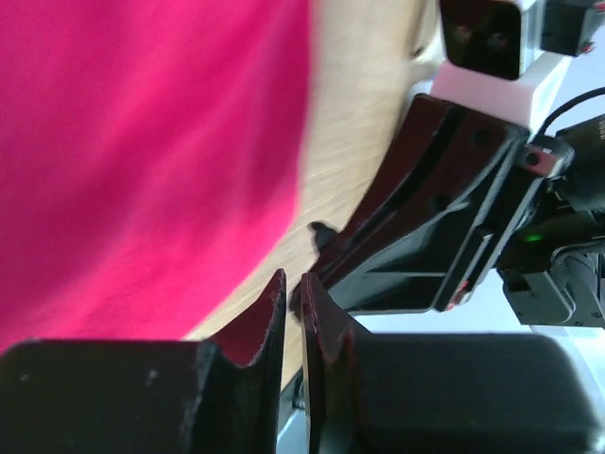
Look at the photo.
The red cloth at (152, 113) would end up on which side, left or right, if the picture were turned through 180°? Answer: right
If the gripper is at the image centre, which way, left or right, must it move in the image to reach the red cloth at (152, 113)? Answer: left
